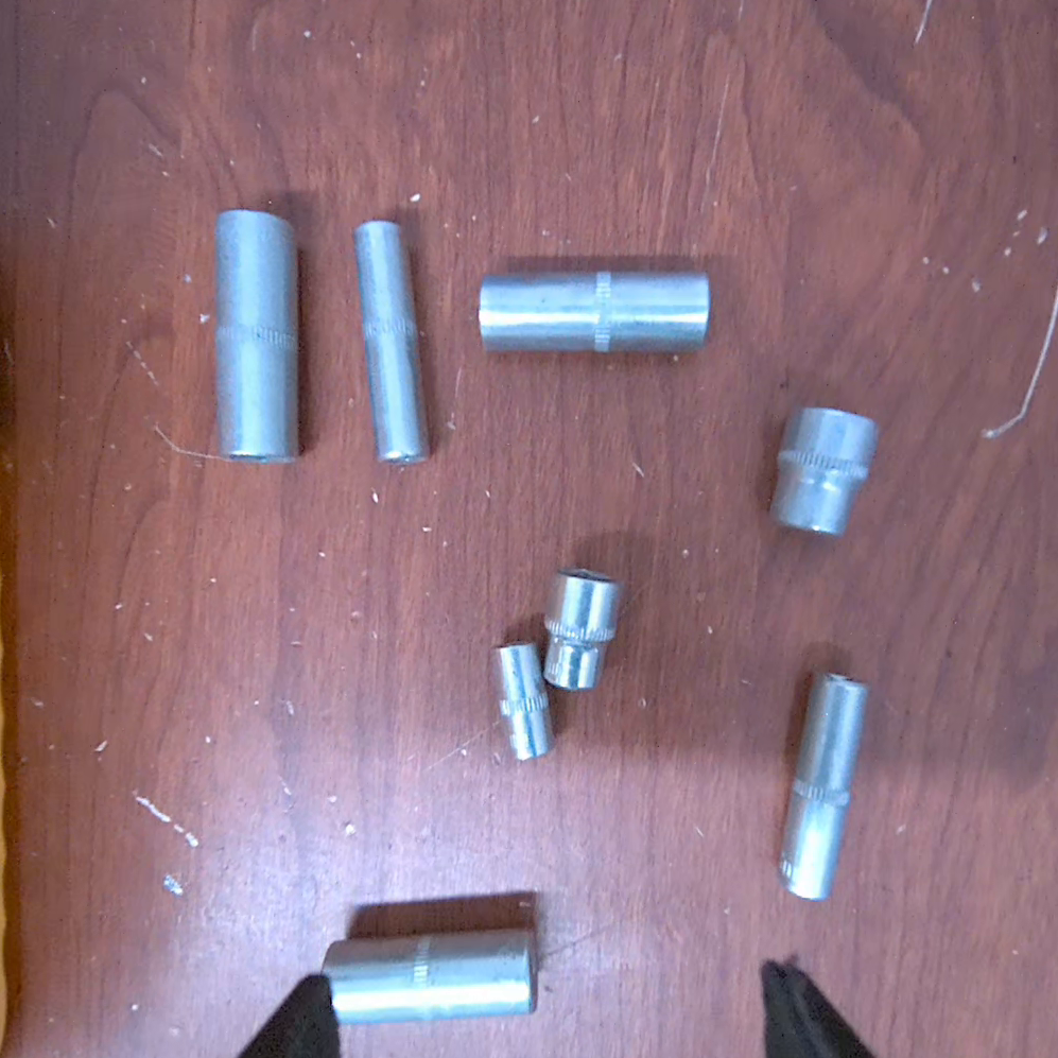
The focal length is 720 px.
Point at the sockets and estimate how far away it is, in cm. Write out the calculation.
Pixel: (593, 312)
Edges: (479, 311), (709, 311)
Apparent size = 709 - 479 = 230 px
True size: about 4.7 cm
Distance = focal length * true size / apparent size = 720 * 4.7 / 230 = 14.7 cm
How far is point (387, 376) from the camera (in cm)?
15.3
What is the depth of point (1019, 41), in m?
0.149
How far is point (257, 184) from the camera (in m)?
0.161
